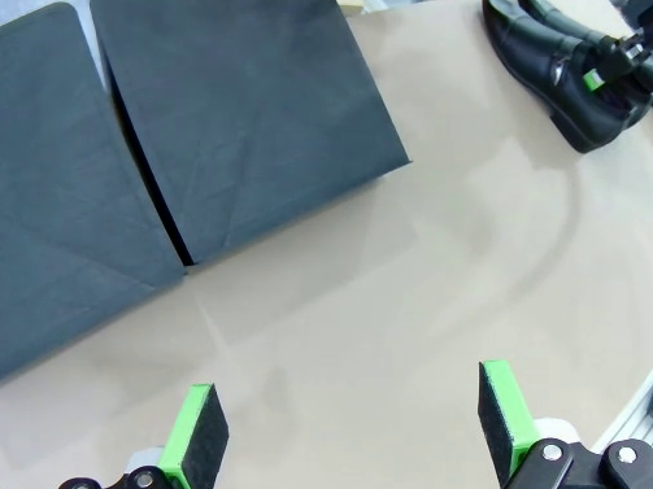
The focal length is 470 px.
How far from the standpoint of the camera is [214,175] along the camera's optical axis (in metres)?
0.354

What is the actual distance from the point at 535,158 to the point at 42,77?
1.790 ft

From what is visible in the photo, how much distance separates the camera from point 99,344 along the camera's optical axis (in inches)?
14.17

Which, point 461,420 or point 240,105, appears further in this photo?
point 461,420

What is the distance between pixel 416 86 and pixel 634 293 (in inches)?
15.87

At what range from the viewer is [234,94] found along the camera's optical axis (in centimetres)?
36.3

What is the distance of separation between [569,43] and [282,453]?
0.592 meters

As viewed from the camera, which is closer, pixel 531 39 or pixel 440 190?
pixel 440 190

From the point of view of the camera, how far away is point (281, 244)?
429 millimetres

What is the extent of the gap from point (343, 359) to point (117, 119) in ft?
0.912

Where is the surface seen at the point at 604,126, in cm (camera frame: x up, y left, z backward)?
(15.7, -36.2, -52.9)

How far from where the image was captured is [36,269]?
298mm

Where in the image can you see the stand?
(239, 88)

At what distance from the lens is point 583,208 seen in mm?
554

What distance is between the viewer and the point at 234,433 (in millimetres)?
370

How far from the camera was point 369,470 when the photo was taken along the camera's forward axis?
15.37 inches

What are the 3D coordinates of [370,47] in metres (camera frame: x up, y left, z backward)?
(0.236, -0.051, -0.528)

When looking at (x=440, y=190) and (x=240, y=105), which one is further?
(x=440, y=190)
